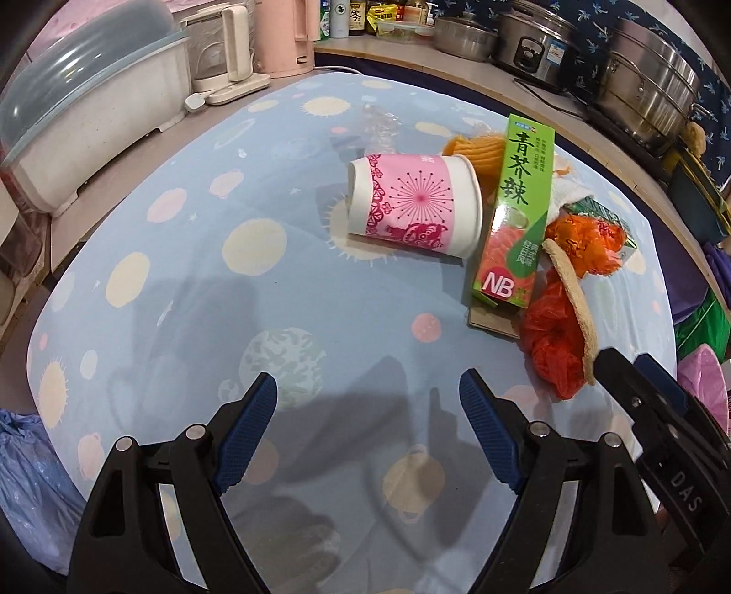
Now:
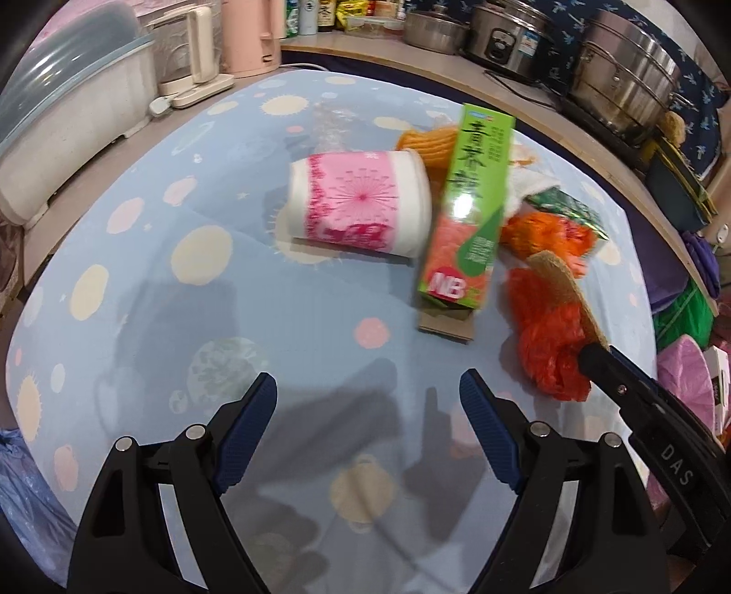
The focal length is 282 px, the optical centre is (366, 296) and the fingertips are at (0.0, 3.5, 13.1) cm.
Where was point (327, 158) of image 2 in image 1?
[384, 159]
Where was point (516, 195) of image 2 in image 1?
[556, 203]
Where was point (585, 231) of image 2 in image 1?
[616, 240]
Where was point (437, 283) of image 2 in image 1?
[489, 283]
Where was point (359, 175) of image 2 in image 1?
[417, 177]
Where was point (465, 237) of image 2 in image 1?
[514, 241]
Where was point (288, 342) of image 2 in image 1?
[346, 335]
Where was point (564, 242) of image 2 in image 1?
[598, 249]
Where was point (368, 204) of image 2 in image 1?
[427, 205]
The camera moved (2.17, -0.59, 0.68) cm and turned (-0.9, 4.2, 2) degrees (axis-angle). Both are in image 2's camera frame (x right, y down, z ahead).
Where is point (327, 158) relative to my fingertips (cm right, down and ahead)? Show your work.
Same point in image 1: (384, 159)
Lens distortion: too large to triangulate
Estimated depth ≈ 16.5 cm
Right of the camera ≈ -2.5 cm
Down from the camera ≈ -8.9 cm
From the fingertips = (right, down, depth) - fingertips = (-2.5, -8.9, 16.5) - (0.0, 3.5, 13.1) = (-2.5, -12.4, 3.4) cm
If I closed now, would that point be between the fingertips? no
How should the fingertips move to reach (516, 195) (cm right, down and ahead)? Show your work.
Same point in image 1: (556, 203)
Lens distortion: too large to triangulate
Estimated depth ≈ 17.8 cm
Right of the camera ≈ 11.2 cm
Down from the camera ≈ -7.5 cm
From the fingertips = (right, down, depth) - fingertips = (11.2, -7.5, 17.8) - (0.0, 3.5, 13.1) = (11.2, -11.0, 4.7) cm
If I closed now, would that point be between the fingertips? no
